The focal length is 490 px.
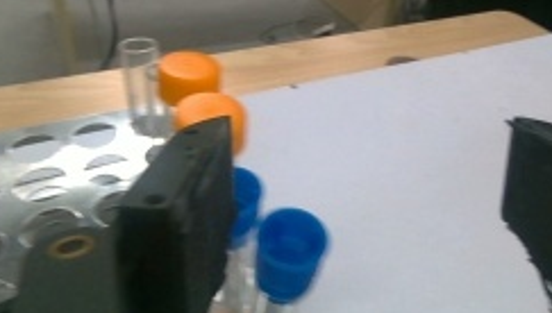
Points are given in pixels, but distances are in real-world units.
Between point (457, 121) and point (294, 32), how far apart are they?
1.698 meters

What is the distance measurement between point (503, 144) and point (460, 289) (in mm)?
154

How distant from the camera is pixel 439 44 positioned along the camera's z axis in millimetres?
536

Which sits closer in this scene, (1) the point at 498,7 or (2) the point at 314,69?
(2) the point at 314,69

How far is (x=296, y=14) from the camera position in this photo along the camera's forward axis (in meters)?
2.136

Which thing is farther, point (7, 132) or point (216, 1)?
point (216, 1)

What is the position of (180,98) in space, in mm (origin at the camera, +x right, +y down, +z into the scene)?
(-30, -18, 159)

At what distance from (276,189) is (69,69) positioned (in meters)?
1.487

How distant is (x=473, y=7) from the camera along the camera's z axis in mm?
1412

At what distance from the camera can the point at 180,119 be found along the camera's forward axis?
144 millimetres

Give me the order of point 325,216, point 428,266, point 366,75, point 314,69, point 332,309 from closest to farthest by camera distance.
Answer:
point 332,309, point 428,266, point 325,216, point 366,75, point 314,69

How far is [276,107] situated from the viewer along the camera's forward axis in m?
0.376

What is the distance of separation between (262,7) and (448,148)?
76.63 inches

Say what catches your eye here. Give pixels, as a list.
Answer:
- blue-capped tubes (291, 252)

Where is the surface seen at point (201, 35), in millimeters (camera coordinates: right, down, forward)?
(-285, -471, 1929)

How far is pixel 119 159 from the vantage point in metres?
0.207

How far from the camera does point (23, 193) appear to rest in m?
0.190

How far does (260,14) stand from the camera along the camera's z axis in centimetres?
212.3
